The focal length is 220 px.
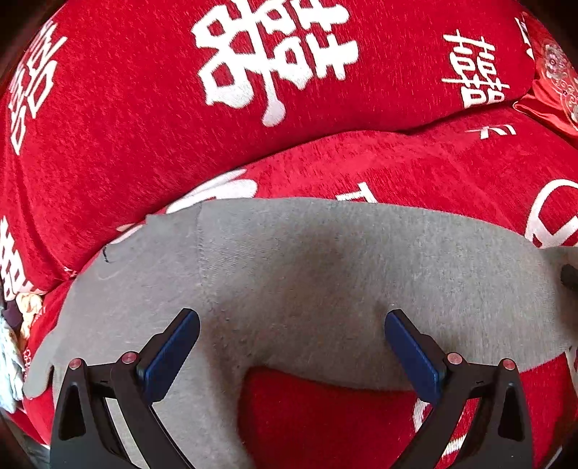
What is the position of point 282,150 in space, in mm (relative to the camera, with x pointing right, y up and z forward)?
(-12, 129, 281)

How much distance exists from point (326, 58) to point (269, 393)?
0.309 meters

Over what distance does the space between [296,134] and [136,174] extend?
0.216 m

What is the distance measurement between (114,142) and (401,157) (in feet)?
1.136

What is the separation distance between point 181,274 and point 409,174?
23.9 cm

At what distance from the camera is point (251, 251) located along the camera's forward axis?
17.5 centimetres

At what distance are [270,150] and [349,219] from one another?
0.165 meters

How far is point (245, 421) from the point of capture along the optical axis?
98 mm

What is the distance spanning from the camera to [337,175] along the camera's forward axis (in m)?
0.217

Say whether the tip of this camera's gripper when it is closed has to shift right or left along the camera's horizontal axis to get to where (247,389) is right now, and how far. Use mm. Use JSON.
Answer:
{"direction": "left", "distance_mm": 26}

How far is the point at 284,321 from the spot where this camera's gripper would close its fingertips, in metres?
0.012

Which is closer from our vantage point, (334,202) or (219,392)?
(219,392)

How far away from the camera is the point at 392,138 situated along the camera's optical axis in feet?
0.839

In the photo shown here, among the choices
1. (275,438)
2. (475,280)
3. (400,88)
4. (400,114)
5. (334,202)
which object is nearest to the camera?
(275,438)

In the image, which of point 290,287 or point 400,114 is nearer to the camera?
point 290,287

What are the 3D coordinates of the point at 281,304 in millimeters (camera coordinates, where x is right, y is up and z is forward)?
(-7, -37, 141)

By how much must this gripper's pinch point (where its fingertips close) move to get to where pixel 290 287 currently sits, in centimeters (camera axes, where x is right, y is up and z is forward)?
(0.0, 0.8, 1.6)

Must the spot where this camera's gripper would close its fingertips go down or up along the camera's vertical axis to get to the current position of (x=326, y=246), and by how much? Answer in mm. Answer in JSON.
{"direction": "up", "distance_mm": 35}

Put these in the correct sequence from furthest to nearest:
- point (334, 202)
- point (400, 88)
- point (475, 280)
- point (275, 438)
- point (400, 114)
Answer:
point (400, 114), point (400, 88), point (334, 202), point (475, 280), point (275, 438)

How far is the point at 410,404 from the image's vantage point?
87mm

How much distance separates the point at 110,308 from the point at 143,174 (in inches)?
6.90

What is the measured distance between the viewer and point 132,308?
182mm

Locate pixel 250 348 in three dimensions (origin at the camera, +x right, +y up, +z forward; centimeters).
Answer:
(-2.5, -6.2, 12.6)

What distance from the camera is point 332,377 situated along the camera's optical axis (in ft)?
0.352

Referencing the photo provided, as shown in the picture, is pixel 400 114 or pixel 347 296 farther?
pixel 400 114

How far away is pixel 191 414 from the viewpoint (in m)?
0.106

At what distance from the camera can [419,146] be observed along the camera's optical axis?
23.8cm
